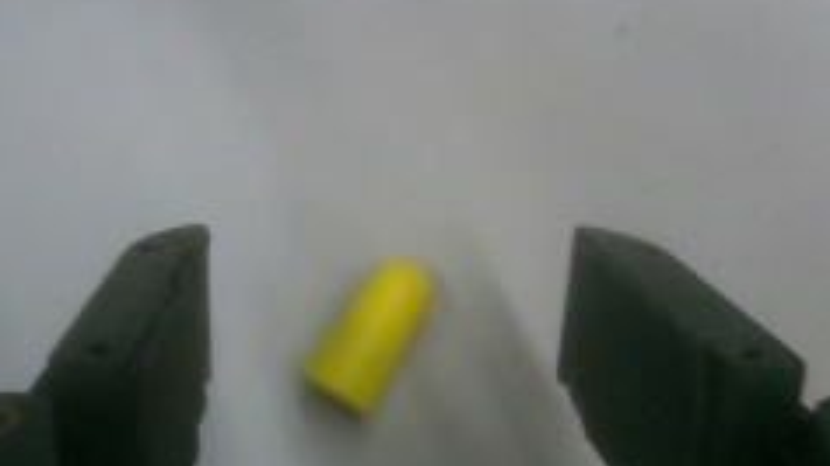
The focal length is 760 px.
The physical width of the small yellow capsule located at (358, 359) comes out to 11 millimetres.
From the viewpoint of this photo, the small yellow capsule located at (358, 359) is 113 millimetres away.
